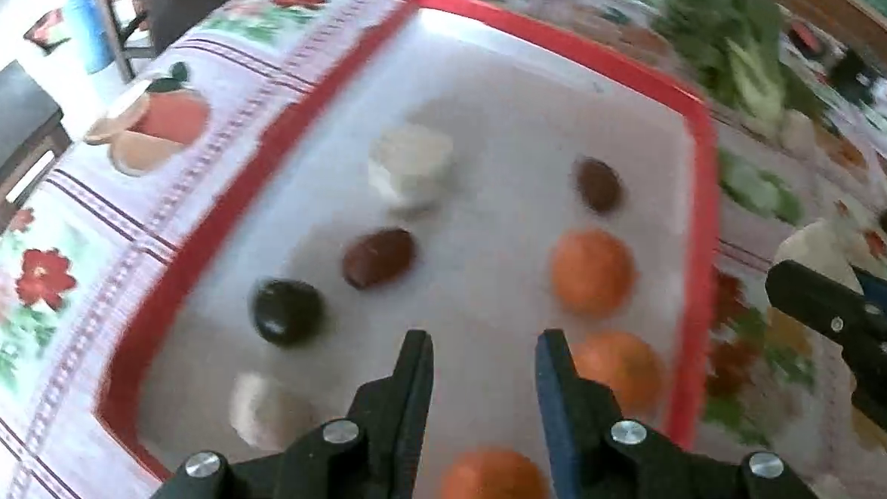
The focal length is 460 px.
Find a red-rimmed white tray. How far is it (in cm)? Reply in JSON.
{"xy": [528, 97], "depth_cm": 26.7}
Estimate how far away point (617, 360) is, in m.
0.16
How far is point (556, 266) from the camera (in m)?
0.18
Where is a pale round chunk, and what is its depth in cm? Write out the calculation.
Position in the image: (411, 158)
Endpoints: (394, 207), (422, 126)
Span in pixels = √((422 - 394)² + (207 - 126)²) = 86 px
Actual span ≈ 3.8 cm
Distance from the camera = focal length · actual span / span in pixels = 460 · 3.8 / 86 = 20.3 cm
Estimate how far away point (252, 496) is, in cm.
6.2
